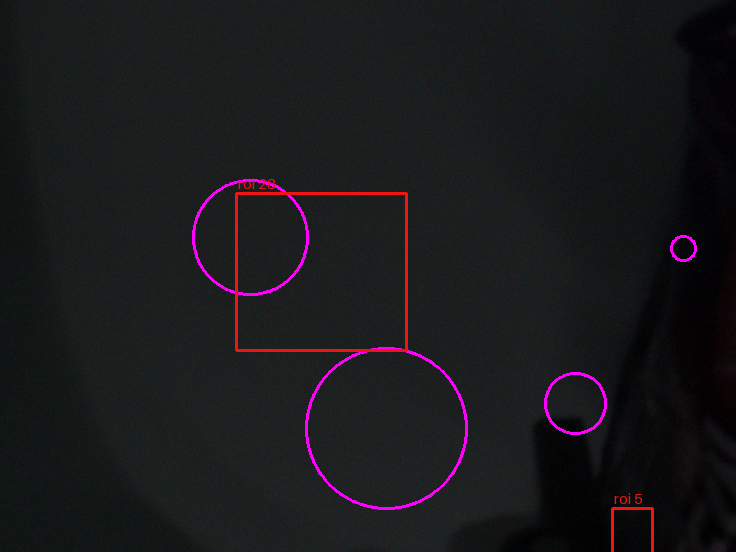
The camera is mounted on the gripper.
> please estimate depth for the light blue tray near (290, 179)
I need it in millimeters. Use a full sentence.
The camera sees the light blue tray near (290, 179) at a depth of 185 millimeters.
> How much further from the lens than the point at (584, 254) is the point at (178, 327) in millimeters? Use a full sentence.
The extra depth of the point at (178, 327) over the point at (584, 254) is 28 millimeters.
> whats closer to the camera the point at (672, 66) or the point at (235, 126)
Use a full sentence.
From the camera's viewpoint, the closer of the point at (672, 66) and the point at (235, 126) is the point at (672, 66).
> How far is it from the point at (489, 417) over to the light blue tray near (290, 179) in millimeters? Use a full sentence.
A straight line from the point at (489, 417) to the light blue tray near (290, 179) would be 52 millimeters long.
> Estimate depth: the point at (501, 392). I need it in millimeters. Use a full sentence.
Measured from the camera, the point at (501, 392) is 192 millimeters away.
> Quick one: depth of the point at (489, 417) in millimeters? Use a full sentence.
The point at (489, 417) appears at a camera distance of 195 millimeters.
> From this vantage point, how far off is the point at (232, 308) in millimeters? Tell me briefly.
The depth at the point at (232, 308) is 200 millimeters.
